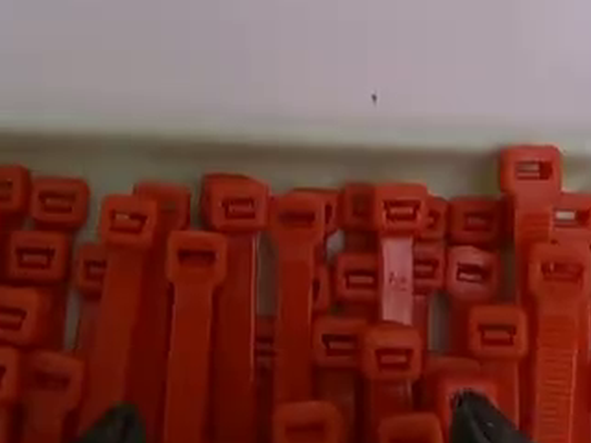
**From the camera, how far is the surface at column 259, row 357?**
118 mm

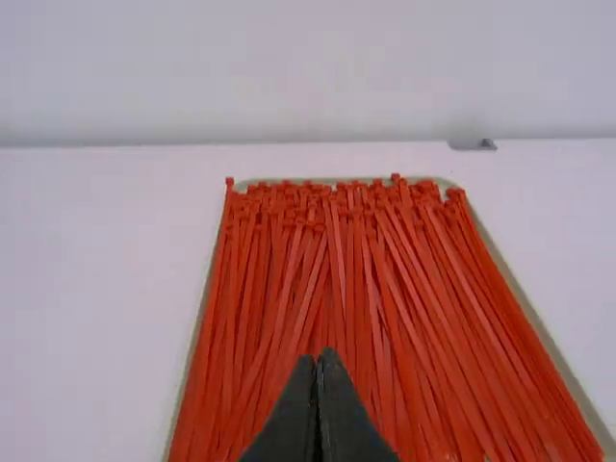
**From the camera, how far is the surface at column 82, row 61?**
472 mm

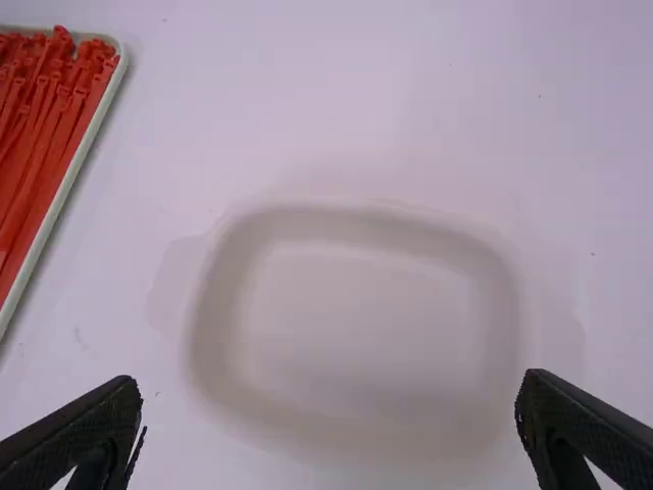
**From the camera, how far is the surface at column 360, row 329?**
253 mm

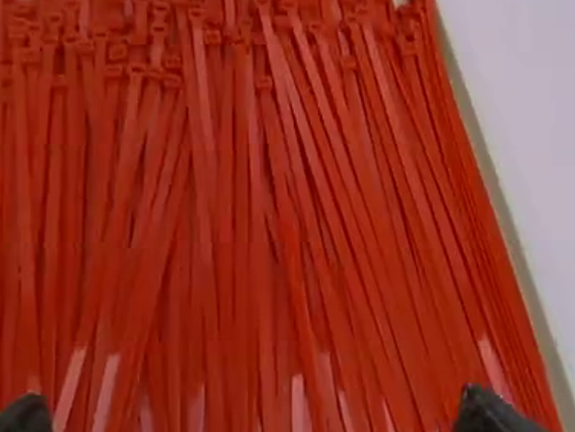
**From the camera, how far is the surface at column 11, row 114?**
299 mm

